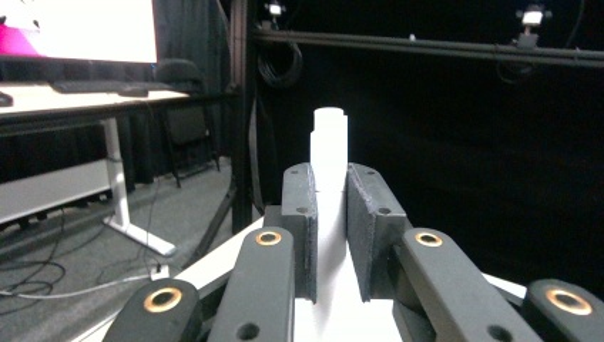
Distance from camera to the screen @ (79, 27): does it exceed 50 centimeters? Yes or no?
Yes.
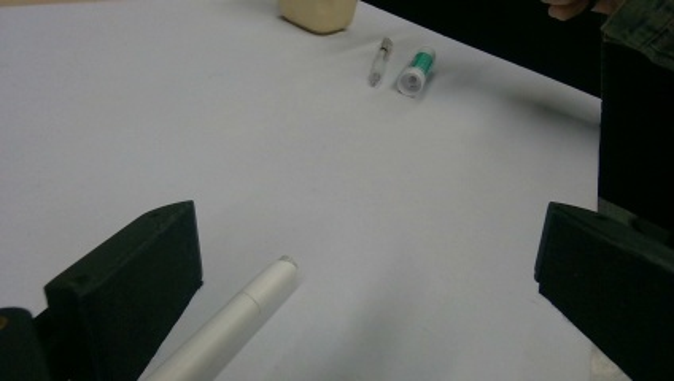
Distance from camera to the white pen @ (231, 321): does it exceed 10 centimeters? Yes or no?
Yes.
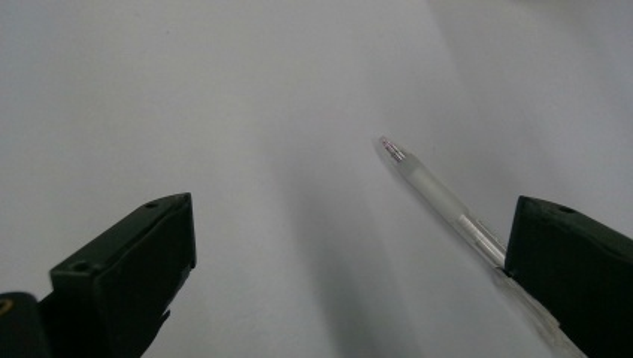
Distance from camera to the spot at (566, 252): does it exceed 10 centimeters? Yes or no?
No.
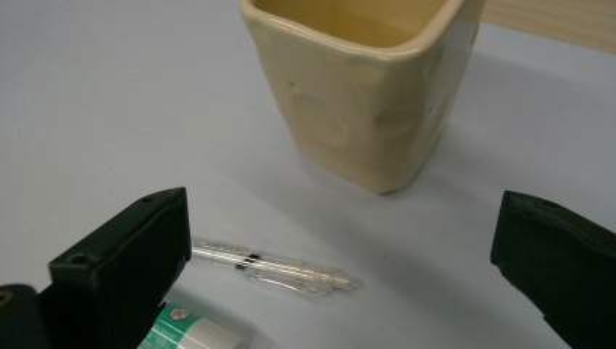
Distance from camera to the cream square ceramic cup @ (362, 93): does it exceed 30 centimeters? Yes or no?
No.
